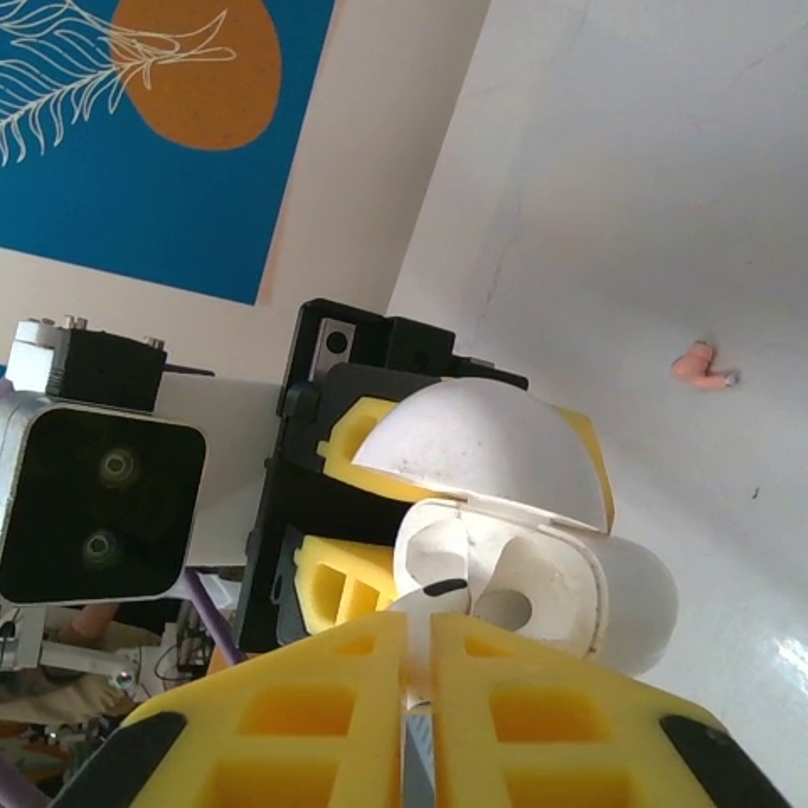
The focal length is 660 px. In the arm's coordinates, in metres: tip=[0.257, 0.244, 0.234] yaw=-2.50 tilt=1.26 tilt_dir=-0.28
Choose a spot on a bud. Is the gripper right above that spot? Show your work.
Bud: pixel (440, 591)
Spot straight below the gripper: right of the picture
Error right in the picture ≈ -0.004 m
Error up in the picture ≈ 0.008 m
Picture right, in the arm's axes = (cos(yaw), sin(yaw)) = (cos(-2.50), sin(-2.50)) = (-0.801, -0.598)
Picture up, in the arm's axes = (-sin(yaw), cos(yaw)) = (0.598, -0.801)
Move = error right × picture right + error up × picture up = -0.004 × (-0.801, -0.598) + 0.008 × (0.598, -0.801) = (0.008, -0.004) m
Target = tip + move = (0.257, 0.244) + (0.008, -0.004) = (0.265, 0.240) m
Distance to move = √(0.008² + (-0.004)²) = 0.009 m
Lined up (within 0.02 m)? 0.009 < 0.02, so yes
